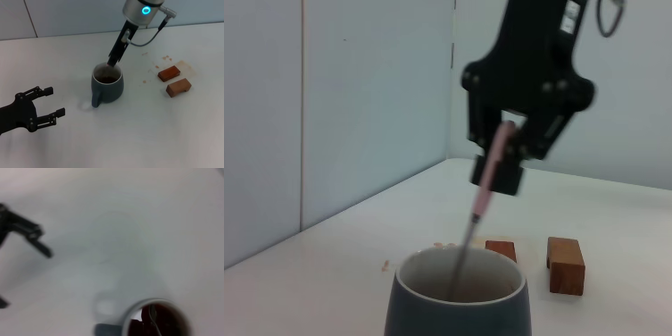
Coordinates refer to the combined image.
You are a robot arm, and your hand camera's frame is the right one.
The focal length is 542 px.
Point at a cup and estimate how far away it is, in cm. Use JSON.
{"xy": [459, 308], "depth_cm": 29.1}
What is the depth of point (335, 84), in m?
0.65
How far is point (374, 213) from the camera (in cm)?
69.0
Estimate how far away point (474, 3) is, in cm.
95.5
